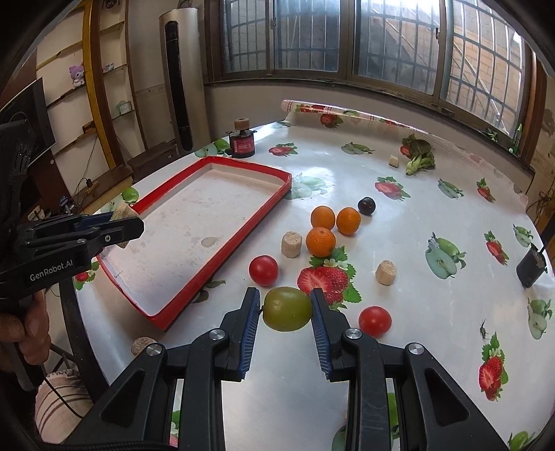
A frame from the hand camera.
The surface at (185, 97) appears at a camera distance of 56.1 in.
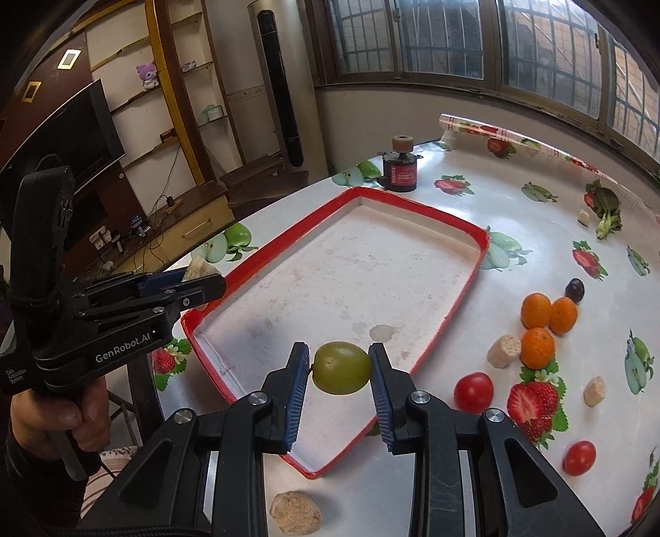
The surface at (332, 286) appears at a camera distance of 10.4 in.
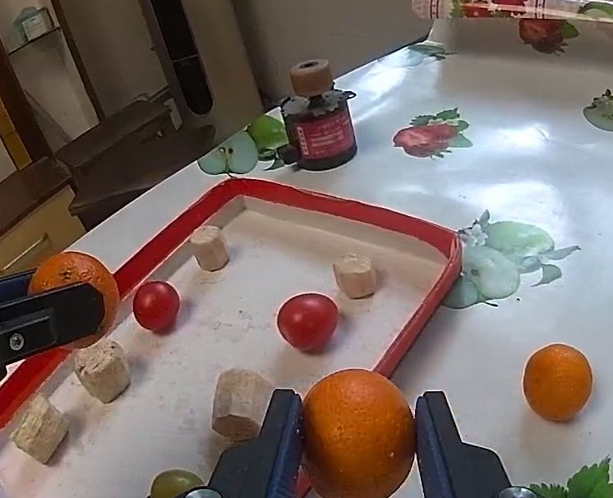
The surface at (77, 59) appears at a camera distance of 70.7 in.
